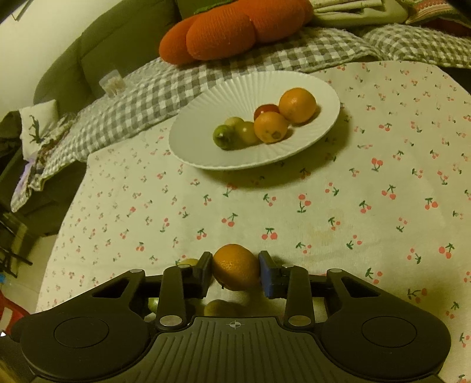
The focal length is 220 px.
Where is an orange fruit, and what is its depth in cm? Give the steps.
Position in the image: (235, 266)
Endpoints: (235, 244), (236, 291)
Size in the image = √((236 - 235)² + (291 - 244)²) = 47 px
True size ≈ 2.9 cm
Distance = focal length · true size / size in the image = 220 · 2.9 / 47 = 13.6 cm
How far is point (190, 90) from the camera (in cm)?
36.5
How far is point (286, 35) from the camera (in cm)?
31.4
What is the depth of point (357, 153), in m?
0.197
